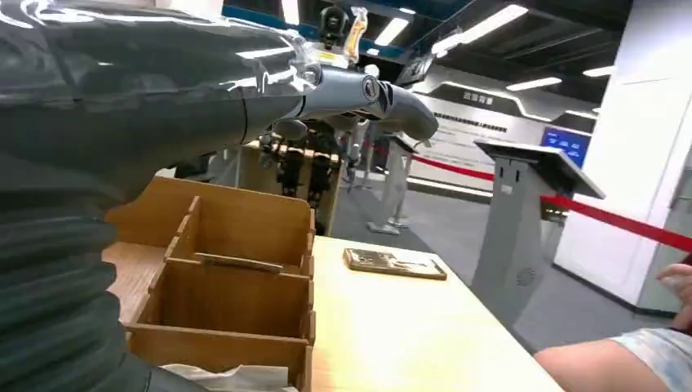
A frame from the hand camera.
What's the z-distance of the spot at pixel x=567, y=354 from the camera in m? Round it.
0.7 metres

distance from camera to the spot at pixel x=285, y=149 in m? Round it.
2.2 metres

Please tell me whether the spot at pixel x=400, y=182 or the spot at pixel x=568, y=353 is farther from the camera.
The spot at pixel x=400, y=182

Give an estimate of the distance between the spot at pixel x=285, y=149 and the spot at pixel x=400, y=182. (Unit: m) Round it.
1.7 metres

